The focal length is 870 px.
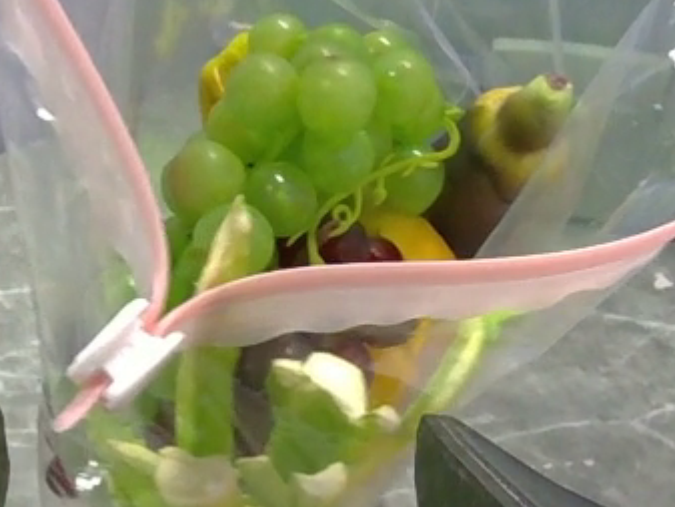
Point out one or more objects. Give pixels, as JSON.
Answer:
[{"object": "small white slider", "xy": [113, 357]}, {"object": "pink zipper", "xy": [503, 271]}]

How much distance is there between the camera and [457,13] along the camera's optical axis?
0.48 metres

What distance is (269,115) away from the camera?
0.20m

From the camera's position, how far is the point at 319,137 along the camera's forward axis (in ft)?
0.68

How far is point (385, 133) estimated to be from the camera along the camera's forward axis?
22.2cm

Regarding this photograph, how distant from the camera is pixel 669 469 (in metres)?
0.45

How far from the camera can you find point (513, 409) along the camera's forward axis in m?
0.48

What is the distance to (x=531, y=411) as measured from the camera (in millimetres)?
476

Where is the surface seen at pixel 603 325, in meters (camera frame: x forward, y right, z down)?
(0.515, 0.151, 0.042)

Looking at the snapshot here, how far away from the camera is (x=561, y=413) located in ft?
1.56

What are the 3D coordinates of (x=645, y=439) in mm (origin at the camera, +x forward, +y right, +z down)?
(464, 159, 98)
